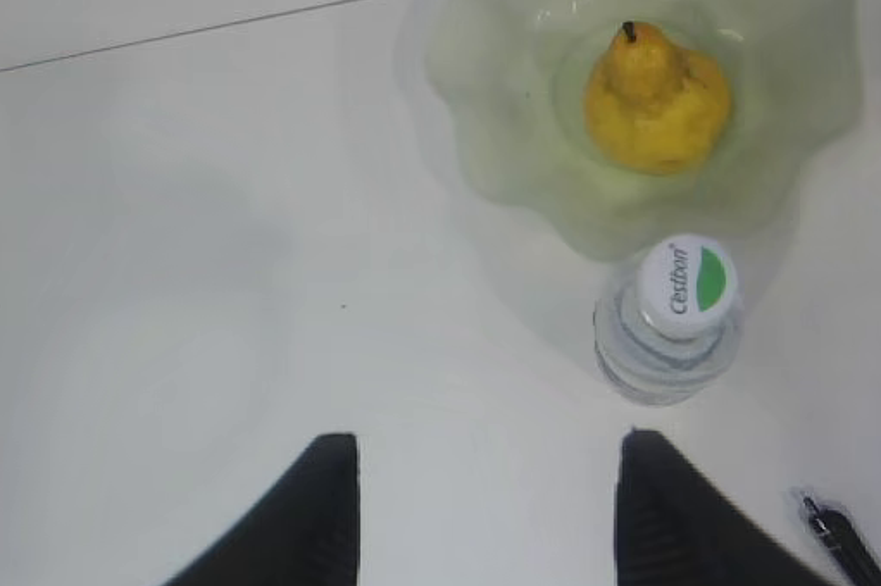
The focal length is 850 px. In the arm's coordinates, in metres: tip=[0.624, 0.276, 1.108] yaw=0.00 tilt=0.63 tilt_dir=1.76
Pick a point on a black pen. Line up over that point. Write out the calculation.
Black pen: at (831, 526)
Where the gripper would land: (562, 489)
Gap right in the picture ~ 0.128 m
Gap up in the picture ~ -0.015 m
Picture right, in the arm's axes = (cos(yaw), sin(yaw)) = (cos(0.00), sin(0.00)) = (1.000, 0.000)
Picture up, in the arm's axes = (-sin(yaw), cos(yaw)) = (0.000, 1.000)
Move = gap right * picture right + gap up * picture up = 0.128 * (1.000, 0.000) + (-0.015) * (0.000, 1.000) = (0.128, -0.015) m
New position = tip + move = (0.624, 0.276) + (0.128, -0.015) = (0.752, 0.261) m
Distance to move = sqrt(0.128**2 + (-0.015)**2) = 0.129 m
Lined up before the move (within 0.02 m)? 0.129 >= 0.02, so no
